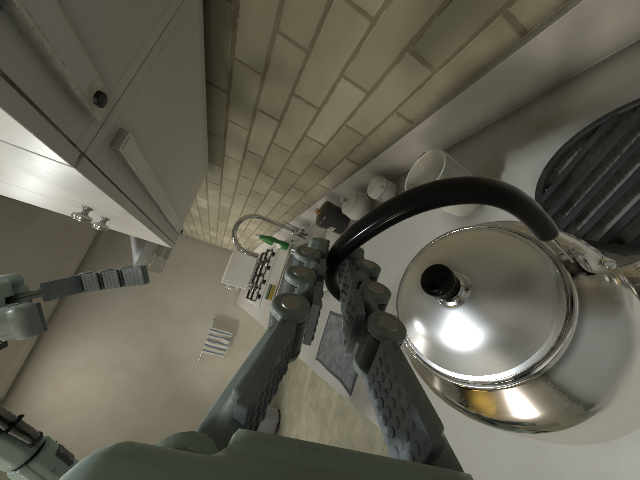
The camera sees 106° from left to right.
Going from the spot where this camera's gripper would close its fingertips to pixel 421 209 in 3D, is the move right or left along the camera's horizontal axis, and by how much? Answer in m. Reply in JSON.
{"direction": "right", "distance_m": 0.037}

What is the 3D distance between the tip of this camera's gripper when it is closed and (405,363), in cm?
7.8

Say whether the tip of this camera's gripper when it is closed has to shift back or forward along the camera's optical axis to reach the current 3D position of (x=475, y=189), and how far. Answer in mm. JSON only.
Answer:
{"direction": "back", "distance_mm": 48}

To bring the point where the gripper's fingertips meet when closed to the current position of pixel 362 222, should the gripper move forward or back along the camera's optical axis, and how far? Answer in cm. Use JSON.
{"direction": "back", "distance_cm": 2.3}

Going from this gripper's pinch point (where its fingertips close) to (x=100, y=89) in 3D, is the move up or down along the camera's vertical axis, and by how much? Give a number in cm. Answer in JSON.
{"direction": "up", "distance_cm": 16.9}

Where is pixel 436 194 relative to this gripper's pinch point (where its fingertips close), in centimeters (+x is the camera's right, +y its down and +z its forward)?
(4.2, -3.7, -4.5)

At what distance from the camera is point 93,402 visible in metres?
2.375

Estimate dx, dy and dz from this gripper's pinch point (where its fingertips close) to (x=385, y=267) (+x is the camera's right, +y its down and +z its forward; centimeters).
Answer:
(15.1, 4.9, 43.6)

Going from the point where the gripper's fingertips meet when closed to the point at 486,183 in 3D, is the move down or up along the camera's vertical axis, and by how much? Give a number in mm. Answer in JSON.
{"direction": "up", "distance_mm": 42}

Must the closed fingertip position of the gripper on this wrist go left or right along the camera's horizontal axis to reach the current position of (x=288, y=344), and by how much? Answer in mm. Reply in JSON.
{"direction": "left", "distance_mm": 19}

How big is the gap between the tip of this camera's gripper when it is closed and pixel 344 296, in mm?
28

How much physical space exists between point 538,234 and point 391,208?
0.070 meters

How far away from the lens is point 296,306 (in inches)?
3.48

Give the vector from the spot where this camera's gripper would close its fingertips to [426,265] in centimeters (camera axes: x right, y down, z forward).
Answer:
(7.5, 0.2, 4.1)

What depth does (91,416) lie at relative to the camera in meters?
2.354

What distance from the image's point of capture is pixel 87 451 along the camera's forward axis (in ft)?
7.564

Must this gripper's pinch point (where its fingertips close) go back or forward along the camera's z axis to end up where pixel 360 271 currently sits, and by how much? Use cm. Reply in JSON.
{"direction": "back", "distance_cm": 2.1}

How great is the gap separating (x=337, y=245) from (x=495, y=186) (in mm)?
78

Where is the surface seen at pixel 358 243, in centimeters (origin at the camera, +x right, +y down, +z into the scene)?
(2.0, 0.2, 12.8)
